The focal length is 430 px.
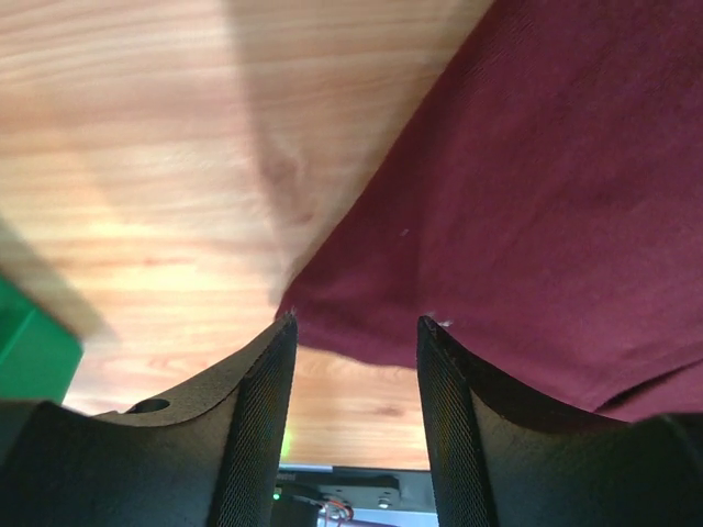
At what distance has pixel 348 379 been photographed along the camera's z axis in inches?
8.67

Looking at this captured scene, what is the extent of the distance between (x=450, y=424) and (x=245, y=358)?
0.162 feet

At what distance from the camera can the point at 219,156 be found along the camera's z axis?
0.12m

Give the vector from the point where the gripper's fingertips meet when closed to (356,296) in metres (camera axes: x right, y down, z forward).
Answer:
(0.000, -0.009, 0.013)

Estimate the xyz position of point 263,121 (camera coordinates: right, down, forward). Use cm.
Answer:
(-2.5, -3.7, 11.0)

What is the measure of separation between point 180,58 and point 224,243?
6.3 cm

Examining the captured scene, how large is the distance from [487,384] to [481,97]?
0.210 feet

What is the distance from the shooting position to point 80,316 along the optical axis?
193 mm

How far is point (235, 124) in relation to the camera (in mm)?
111

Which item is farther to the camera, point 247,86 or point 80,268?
point 80,268

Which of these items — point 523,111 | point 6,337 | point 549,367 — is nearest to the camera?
point 523,111

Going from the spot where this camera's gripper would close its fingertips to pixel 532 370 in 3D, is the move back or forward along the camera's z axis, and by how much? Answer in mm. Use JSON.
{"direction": "forward", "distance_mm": 41}

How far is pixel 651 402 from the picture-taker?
8.00 inches

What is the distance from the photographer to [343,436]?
0.29 meters

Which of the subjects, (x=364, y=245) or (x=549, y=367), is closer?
(x=364, y=245)

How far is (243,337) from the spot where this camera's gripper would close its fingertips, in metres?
0.07

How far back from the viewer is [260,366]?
9.6 centimetres

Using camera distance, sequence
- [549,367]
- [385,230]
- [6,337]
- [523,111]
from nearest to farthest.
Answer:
[523,111] < [385,230] < [6,337] < [549,367]

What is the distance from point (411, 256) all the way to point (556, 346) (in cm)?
8.0

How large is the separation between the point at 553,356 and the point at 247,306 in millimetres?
130

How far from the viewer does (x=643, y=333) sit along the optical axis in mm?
163

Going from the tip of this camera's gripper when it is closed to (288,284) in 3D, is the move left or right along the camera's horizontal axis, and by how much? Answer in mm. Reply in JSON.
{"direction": "left", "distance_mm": 26}

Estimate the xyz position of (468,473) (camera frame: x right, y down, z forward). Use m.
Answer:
(0.020, 0.038, 0.077)

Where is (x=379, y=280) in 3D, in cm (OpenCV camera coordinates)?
(0.7, 0.5, 15.4)

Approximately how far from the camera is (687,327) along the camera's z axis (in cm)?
15.8

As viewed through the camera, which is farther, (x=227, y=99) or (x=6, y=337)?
(x=6, y=337)

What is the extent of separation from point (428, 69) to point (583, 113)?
38 mm
